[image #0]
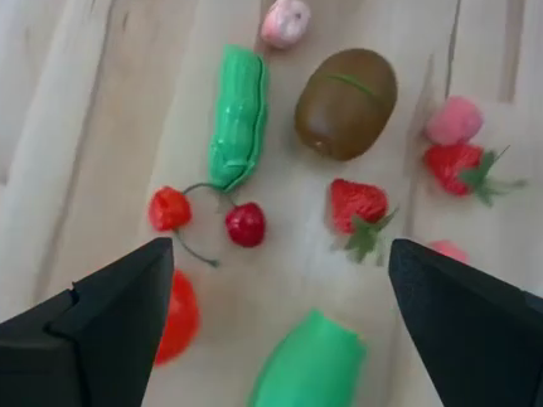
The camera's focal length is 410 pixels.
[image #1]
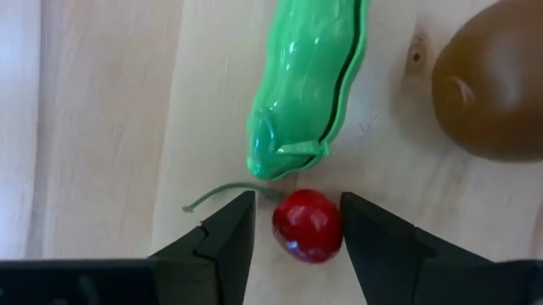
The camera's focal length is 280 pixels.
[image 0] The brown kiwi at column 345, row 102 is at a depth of 8.7 inches.
